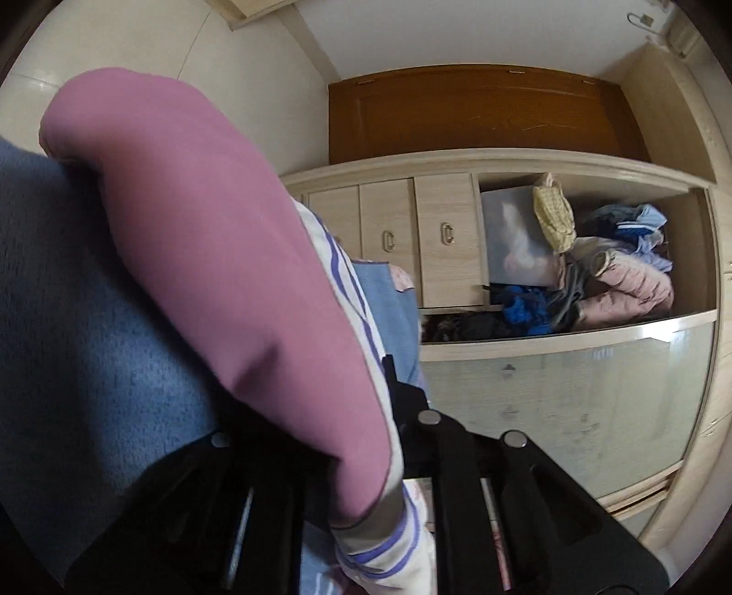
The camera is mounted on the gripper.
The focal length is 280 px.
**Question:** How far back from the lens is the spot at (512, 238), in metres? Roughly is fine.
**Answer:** ~0.83 m

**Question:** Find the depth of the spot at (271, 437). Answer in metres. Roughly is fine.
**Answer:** ~0.07 m

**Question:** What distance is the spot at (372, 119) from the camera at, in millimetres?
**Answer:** ~1319 mm

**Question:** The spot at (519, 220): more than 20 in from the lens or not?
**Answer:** Yes

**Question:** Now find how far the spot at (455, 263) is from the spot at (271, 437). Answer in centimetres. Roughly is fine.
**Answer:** ~86 cm

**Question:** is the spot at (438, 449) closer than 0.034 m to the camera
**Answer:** No

